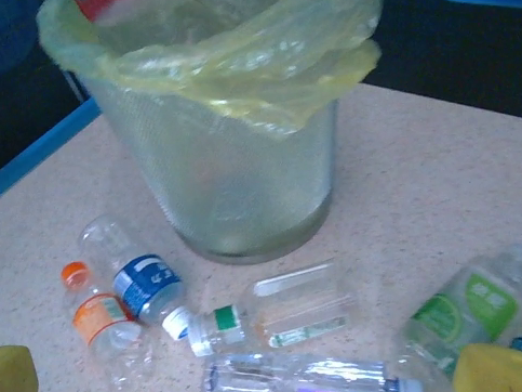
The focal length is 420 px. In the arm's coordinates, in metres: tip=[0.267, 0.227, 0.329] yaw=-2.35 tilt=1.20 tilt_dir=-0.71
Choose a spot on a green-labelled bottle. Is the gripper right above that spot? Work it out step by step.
Green-labelled bottle: pixel (455, 318)
Going straight down, the gripper lands: below the picture
Offset right in the picture: about 0.133 m
Offset up in the picture: about 0.130 m
Picture right, in the arm's axes = (cos(yaw), sin(yaw)) = (cos(-2.35), sin(-2.35)) = (-0.703, -0.711)
Picture up, in the arm's axes = (-sin(yaw), cos(yaw)) = (0.711, -0.703)
Move = offset right * picture right + offset up * picture up = 0.133 * (-0.703, -0.711) + 0.130 * (0.711, -0.703) = (-0.001, -0.186) m
Goal = tip + move = (0.267, 0.227) + (-0.001, -0.186) = (0.266, 0.041) m
Length of the move = sqrt((-0.001)^2 + (-0.186)^2) = 0.186 m
Lined up (within 0.02 m)? 0.186 >= 0.02, so no
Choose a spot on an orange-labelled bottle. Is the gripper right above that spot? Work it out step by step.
Orange-labelled bottle: pixel (102, 326)
Going straight down, the gripper lands: below the picture
Offset right in the picture: about -0.187 m
Offset up in the picture: about 0.157 m
Picture right, in the arm's axes = (cos(yaw), sin(yaw)) = (cos(-2.35), sin(-2.35)) = (-0.703, -0.711)
Picture up, in the arm's axes = (-sin(yaw), cos(yaw)) = (0.711, -0.703)
Move = offset right * picture right + offset up * picture up = -0.187 * (-0.703, -0.711) + 0.157 * (0.711, -0.703) = (0.243, 0.023) m
Goal = tip + move = (0.267, 0.227) + (0.243, 0.023) = (0.510, 0.250) m
Length of the move = sqrt(0.243^2 + 0.023^2) = 0.244 m
Lined up (within 0.02 m)? 0.244 >= 0.02, so no
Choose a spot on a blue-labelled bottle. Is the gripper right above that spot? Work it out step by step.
Blue-labelled bottle: pixel (145, 281)
Going straight down, the gripper lands: below the picture
Offset right in the picture: about -0.147 m
Offset up in the picture: about 0.201 m
Picture right, in the arm's axes = (cos(yaw), sin(yaw)) = (cos(-2.35), sin(-2.35)) = (-0.703, -0.711)
Picture up, in the arm's axes = (-sin(yaw), cos(yaw)) = (0.711, -0.703)
Move = offset right * picture right + offset up * picture up = -0.147 * (-0.703, -0.711) + 0.201 * (0.711, -0.703) = (0.246, -0.037) m
Goal = tip + move = (0.267, 0.227) + (0.246, -0.037) = (0.513, 0.190) m
Length of the move = sqrt(0.246^2 + (-0.037)^2) = 0.249 m
Lined up (within 0.02 m)? 0.249 >= 0.02, so no
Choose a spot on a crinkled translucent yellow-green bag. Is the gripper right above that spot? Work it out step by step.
Crinkled translucent yellow-green bag: pixel (246, 48)
Going straight down, the gripper lands: below the picture
Offset right in the picture: about -0.001 m
Offset up in the picture: about 0.215 m
Picture right, in the arm's axes = (cos(yaw), sin(yaw)) = (cos(-2.35), sin(-2.35)) = (-0.703, -0.711)
Picture up, in the arm's axes = (-sin(yaw), cos(yaw)) = (0.711, -0.703)
Move = offset right * picture right + offset up * picture up = -0.001 * (-0.703, -0.711) + 0.215 * (0.711, -0.703) = (0.154, -0.150) m
Goal = tip + move = (0.267, 0.227) + (0.154, -0.150) = (0.421, 0.077) m
Length of the move = sqrt(0.154^2 + (-0.150)^2) = 0.215 m
Lined up (within 0.02 m)? 0.215 >= 0.02, so no
